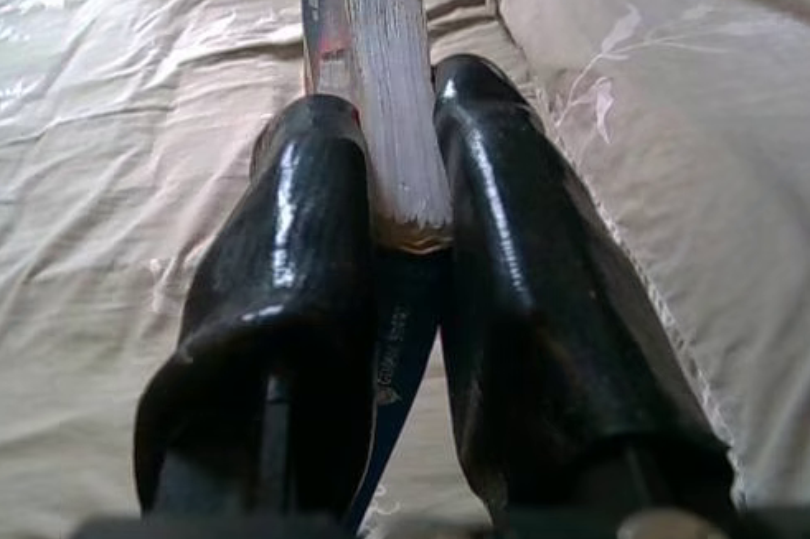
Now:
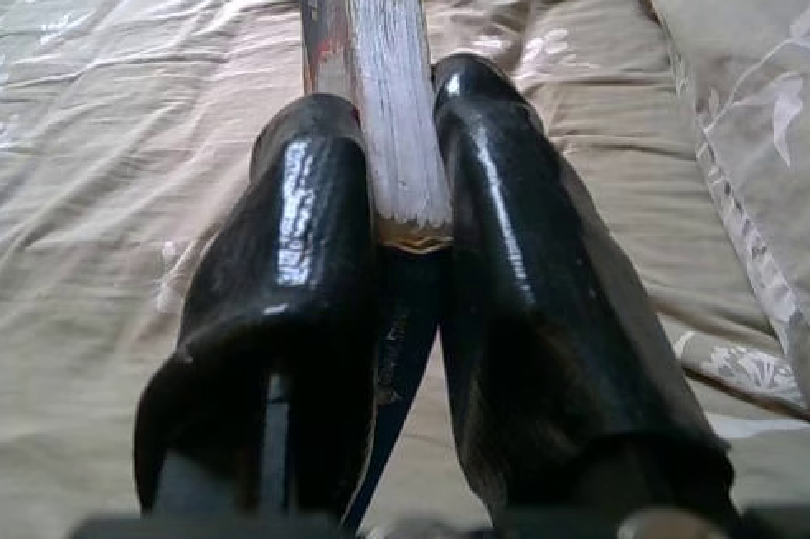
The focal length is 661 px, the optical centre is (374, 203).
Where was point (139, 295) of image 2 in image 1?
[136, 304]
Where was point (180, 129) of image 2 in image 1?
[145, 169]
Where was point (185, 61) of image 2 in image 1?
[137, 112]
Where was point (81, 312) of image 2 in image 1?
[90, 323]
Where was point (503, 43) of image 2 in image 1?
hidden
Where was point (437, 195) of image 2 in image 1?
moved
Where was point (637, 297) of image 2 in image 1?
on the gripper
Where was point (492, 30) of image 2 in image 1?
hidden
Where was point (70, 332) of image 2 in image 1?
[83, 340]
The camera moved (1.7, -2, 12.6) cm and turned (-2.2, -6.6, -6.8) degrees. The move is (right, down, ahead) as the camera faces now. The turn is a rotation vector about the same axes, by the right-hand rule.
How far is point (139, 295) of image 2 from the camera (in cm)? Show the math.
In image 1: (136, 304)
Lens distortion: small
Without the rotation = (136, 304) rotated by (2.2, 6.6, 6.8) degrees = (211, 252)
Parallax in x = 211 - 139 = 72 px
Pixels from centre = 211 - 374 = -163 px
Depth = (focal length * move right - pixels from centre * move ahead) / parallax = (661 * 1.7 - (-163) * 12.6) / 72 = (1123.7 - (-2053.8)) / 72 = 3177.5 / 72 = 44.1 cm
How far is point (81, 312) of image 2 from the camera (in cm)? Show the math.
In image 1: (90, 323)
Lens distortion: small
Without the rotation = (90, 323) rotated by (2.2, 6.6, 6.8) degrees = (167, 264)
Parallax in x = 167 - 81 = 86 px
Pixels from centre = 167 - 374 = -207 px
Depth = (focal length * move right - pixels from centre * move ahead) / parallax = (661 * 1.7 - (-207) * 12.6) / 86 = (1123.7 - (-2608.2)) / 86 = 3731.9 / 86 = 43.4 cm
